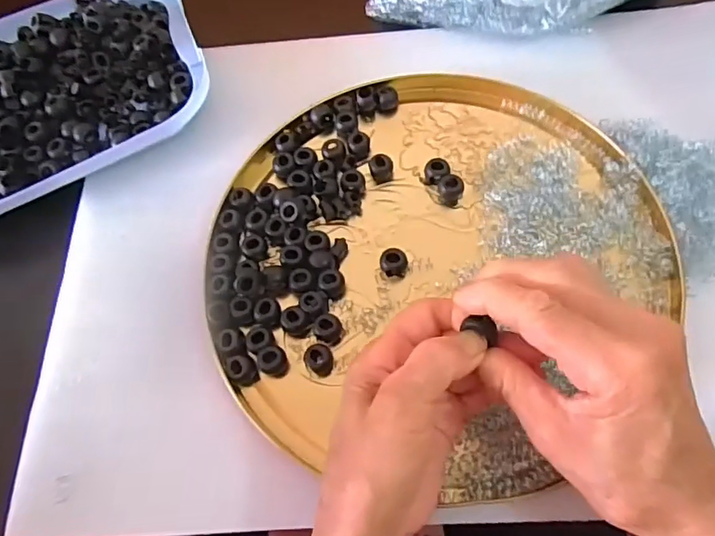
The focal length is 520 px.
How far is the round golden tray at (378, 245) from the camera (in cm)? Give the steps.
Opposite edges: (206, 290), (685, 290)
Actual span ~ 31.7 cm
Apparent span = 685 - 206 = 479 px
Distance = focal length * actual span / apparent span = 520 * 31.7 / 479 = 34.4 cm
